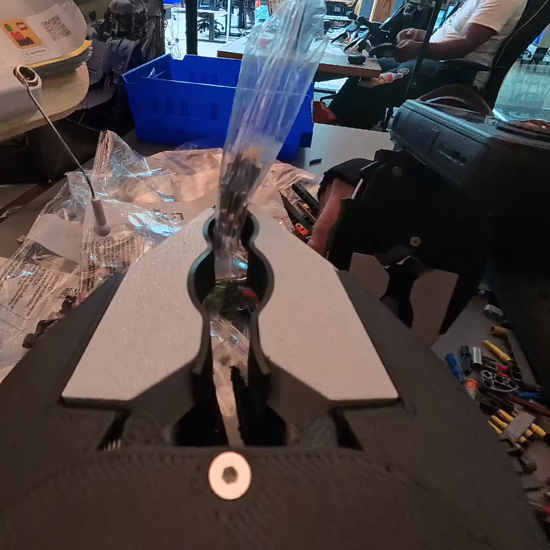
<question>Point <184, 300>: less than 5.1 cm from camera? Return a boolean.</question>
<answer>false</answer>
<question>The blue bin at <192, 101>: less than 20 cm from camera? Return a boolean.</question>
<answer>false</answer>
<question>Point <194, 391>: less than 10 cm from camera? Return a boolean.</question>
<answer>true</answer>
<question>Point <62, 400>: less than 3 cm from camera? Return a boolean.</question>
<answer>false</answer>
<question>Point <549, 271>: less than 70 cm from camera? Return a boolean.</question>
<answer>true</answer>
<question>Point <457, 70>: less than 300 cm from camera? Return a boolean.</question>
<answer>true</answer>
